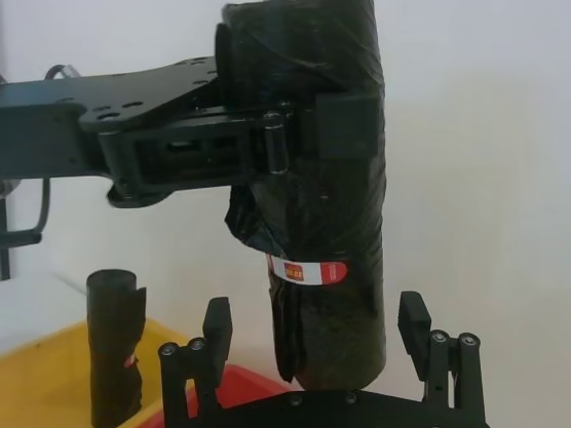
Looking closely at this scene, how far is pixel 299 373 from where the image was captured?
6.79 inches

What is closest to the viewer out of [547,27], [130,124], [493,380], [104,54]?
[130,124]

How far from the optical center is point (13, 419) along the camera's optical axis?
42.1cm

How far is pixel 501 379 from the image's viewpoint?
0.33 m

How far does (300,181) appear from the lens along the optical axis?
0.13m

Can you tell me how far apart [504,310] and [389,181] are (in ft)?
0.47

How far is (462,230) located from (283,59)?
26.6 cm

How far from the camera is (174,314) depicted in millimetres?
565

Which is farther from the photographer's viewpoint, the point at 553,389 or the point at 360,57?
the point at 553,389

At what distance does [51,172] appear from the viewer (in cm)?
13.9

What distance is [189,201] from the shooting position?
1.672 feet

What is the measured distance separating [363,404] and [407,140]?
277 millimetres

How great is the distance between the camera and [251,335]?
48.5 cm

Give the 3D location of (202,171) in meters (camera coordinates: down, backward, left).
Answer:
(-0.012, -0.118, 0.024)

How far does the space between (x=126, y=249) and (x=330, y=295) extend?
518mm

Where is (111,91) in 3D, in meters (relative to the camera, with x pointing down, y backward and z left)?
(-0.041, -0.136, 0.058)

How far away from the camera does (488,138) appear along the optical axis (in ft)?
1.00

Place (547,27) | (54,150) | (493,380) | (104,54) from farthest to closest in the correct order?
(104,54) → (493,380) → (547,27) → (54,150)

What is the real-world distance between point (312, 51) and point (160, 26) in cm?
45.2

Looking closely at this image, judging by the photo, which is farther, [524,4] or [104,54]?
[104,54]

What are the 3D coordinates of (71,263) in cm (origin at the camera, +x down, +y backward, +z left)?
(8.7, -71.5, 37.6)

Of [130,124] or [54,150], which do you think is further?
[54,150]

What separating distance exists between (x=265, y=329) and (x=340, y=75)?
398 millimetres
